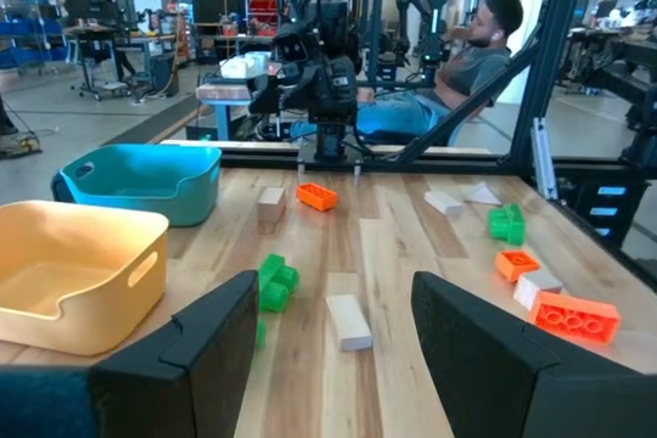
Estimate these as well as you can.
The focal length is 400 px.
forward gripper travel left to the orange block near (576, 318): 21.3 cm
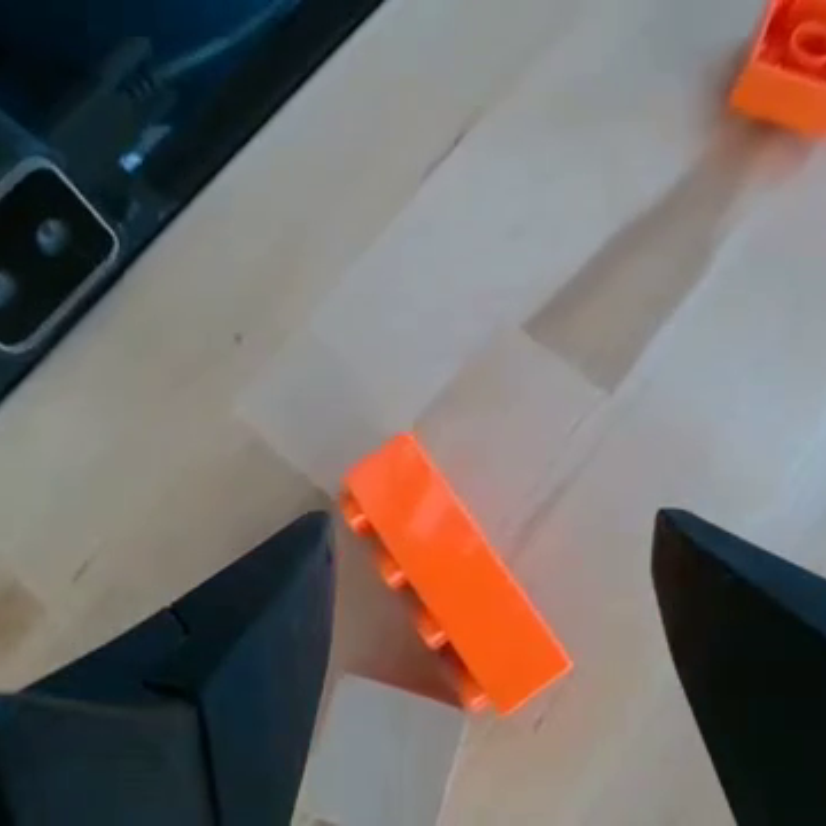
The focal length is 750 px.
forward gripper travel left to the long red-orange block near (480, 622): 3.8 cm
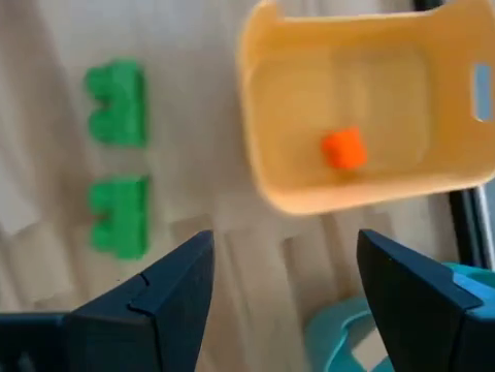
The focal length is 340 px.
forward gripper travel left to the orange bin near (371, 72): 23.9 cm
